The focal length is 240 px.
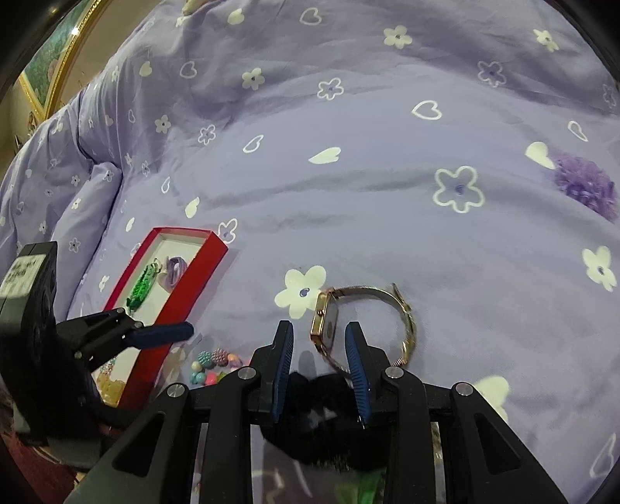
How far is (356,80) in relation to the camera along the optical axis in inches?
10.42

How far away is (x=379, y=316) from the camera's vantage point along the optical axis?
14.2 cm

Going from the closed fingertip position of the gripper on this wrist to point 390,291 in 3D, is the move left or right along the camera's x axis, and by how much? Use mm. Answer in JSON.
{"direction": "right", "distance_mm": 47}

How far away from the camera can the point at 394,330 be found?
13.4 centimetres

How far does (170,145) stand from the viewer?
396 millimetres

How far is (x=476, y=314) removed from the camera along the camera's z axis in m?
0.12

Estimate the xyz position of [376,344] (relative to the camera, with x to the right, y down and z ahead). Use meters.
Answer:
(0.037, 0.047, 0.134)

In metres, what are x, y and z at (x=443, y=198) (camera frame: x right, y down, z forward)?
(0.099, -0.052, 0.161)

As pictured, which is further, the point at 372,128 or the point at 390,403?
the point at 372,128

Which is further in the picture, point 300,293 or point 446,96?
point 446,96

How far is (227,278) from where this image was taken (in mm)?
217

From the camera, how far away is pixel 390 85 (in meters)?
0.25

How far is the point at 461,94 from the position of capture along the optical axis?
0.659 ft

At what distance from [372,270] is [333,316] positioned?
0.04 meters

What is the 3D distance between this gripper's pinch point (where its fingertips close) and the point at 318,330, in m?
0.003

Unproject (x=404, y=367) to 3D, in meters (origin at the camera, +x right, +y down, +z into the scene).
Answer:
(0.051, 0.058, 0.120)

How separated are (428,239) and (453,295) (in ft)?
0.14

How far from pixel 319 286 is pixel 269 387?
102mm

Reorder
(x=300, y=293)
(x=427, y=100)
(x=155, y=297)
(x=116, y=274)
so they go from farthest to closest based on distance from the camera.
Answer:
(x=116, y=274) > (x=155, y=297) > (x=427, y=100) > (x=300, y=293)

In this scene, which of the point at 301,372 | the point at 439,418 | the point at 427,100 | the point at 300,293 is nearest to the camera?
the point at 439,418

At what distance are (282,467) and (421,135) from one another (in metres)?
0.31

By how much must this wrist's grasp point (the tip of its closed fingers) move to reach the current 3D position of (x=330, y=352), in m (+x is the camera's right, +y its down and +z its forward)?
(0.008, 0.016, 0.009)

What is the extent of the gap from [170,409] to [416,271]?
150mm

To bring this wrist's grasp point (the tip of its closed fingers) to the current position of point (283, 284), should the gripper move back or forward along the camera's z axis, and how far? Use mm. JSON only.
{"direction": "forward", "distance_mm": 56}

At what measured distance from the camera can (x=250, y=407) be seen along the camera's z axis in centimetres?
6.7

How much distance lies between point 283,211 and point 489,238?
0.600 ft

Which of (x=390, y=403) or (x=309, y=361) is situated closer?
(x=390, y=403)
